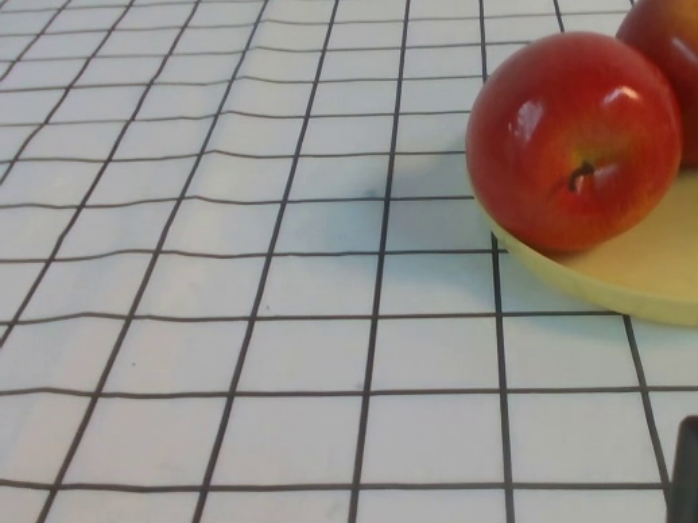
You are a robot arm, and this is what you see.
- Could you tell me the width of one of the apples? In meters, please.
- 0.078 m
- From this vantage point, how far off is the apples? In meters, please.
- 0.289 m
